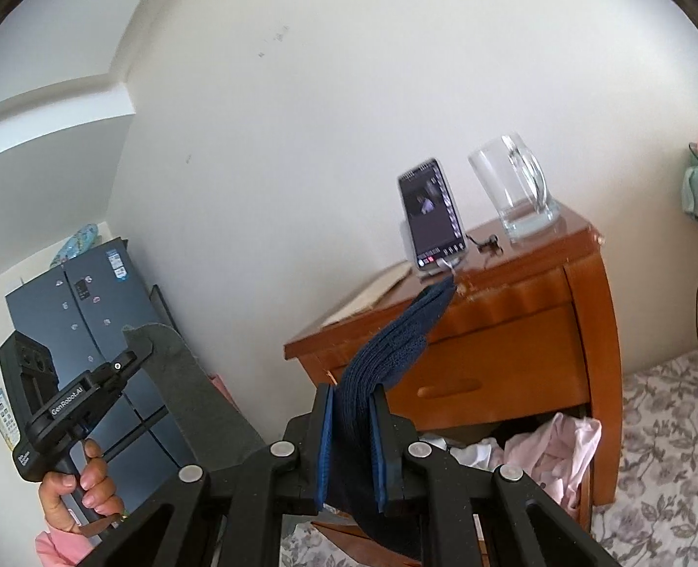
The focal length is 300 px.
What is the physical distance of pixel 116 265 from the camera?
4.339 ft

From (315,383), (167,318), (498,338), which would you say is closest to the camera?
(498,338)

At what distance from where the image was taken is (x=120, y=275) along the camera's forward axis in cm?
132.8

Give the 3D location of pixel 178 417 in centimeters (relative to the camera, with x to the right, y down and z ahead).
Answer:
(-15.3, 11.6, 21.6)

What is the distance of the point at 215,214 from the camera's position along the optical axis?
1.066 m

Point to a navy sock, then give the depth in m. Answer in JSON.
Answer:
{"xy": [391, 352], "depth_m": 0.113}

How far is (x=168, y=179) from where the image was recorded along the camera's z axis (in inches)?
45.73

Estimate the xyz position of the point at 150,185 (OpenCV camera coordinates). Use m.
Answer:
(-1.024, -0.539, 1.257)

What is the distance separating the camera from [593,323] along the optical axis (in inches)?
9.48

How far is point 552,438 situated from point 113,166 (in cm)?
235.7

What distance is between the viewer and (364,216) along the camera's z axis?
2.538ft

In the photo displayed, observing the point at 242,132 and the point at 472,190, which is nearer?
the point at 472,190

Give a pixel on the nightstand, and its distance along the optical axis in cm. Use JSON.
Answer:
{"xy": [513, 328], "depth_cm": 30.3}

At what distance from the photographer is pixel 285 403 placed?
51.88 inches

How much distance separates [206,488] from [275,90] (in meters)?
0.958

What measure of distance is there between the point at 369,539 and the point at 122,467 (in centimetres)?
146.4

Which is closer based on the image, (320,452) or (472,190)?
(320,452)

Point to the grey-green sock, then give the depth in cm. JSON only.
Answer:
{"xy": [184, 384], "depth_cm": 22.8}

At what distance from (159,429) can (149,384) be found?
0.806ft

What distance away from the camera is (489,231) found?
1.550ft
